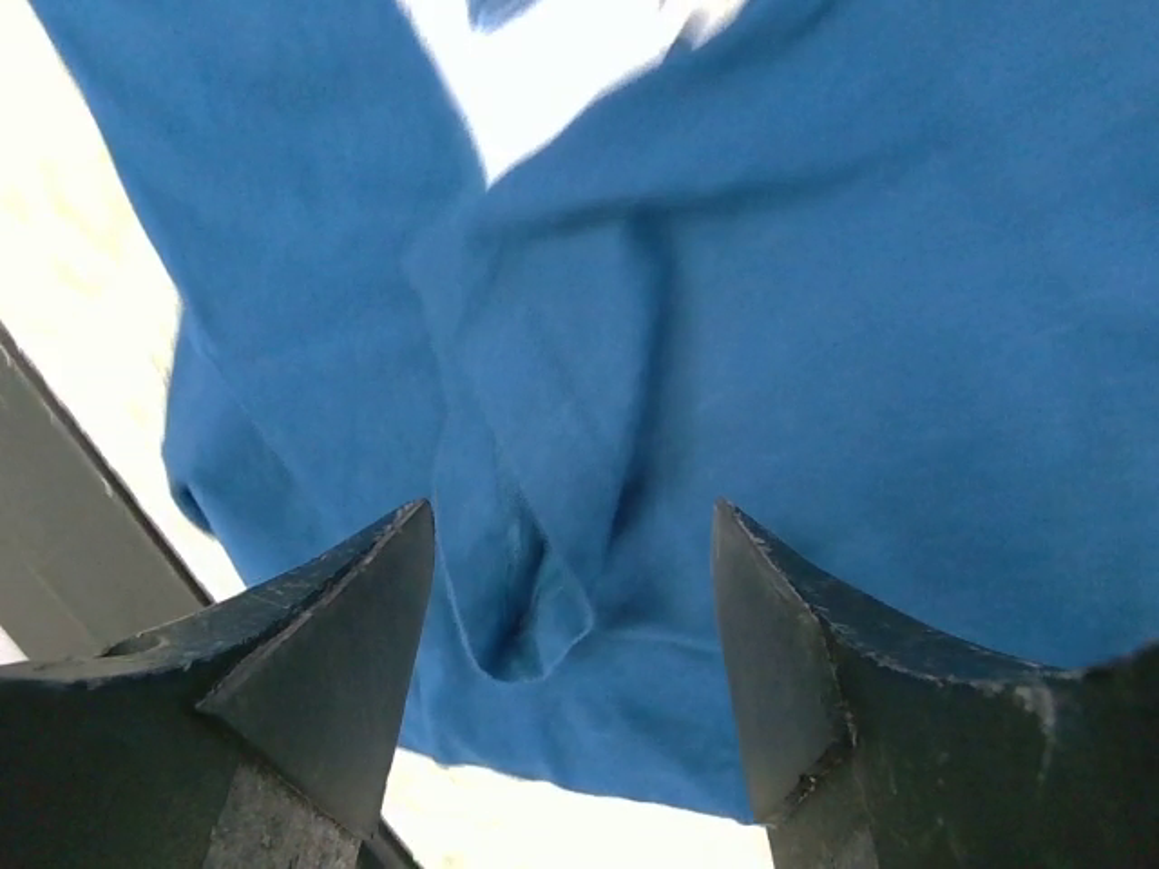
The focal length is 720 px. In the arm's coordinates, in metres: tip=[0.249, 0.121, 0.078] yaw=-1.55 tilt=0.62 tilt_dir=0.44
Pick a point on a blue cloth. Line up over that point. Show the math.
Blue cloth: at (826, 279)
Spot straight below the gripper: (638, 429)
Error right in the picture ≈ 0.048 m
Error up in the picture ≈ 0.045 m
Picture right, in the arm's axes = (cos(yaw), sin(yaw)) = (cos(-1.55), sin(-1.55)) = (0.021, -1.000)
Picture up, in the arm's axes = (-sin(yaw), cos(yaw)) = (1.000, 0.021)
Move = error right × picture right + error up × picture up = 0.048 × (0.021, -1.000) + 0.045 × (1.000, 0.021) = (0.046, -0.047) m
New position = tip + move = (0.249, 0.121) + (0.046, -0.047) = (0.295, 0.074) m
Distance to move = √(0.046² + (-0.047)²) = 0.066 m
Already lined up (within 0.02 m)? 0.066 ≥ 0.02, so no
